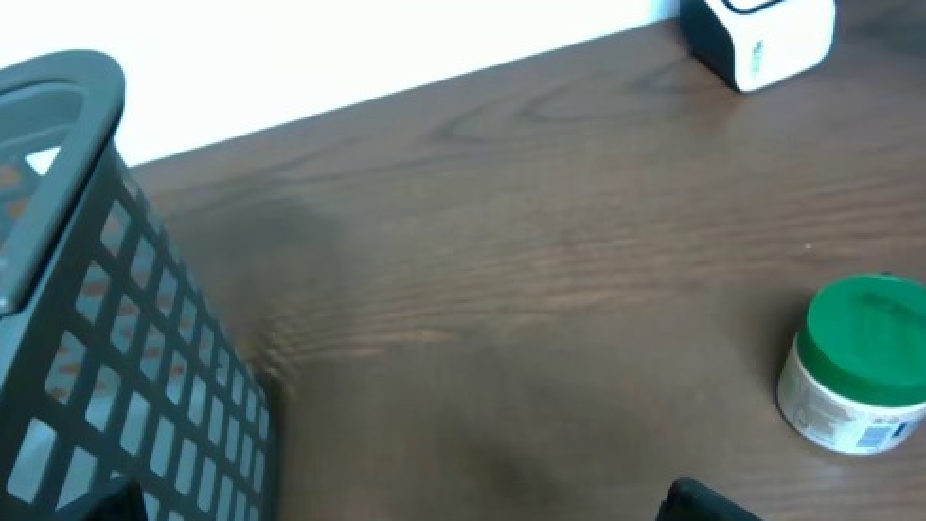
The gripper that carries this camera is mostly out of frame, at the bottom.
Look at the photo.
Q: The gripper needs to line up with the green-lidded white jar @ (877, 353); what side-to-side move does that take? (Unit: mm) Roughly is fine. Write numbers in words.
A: Two hundred thirty-three millimetres to the right
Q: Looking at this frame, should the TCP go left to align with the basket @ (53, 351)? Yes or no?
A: Yes
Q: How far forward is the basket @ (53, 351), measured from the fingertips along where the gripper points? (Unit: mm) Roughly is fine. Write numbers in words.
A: One hundred five millimetres
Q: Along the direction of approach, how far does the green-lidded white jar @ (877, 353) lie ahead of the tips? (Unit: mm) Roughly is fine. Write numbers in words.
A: One hundred eighty-two millimetres
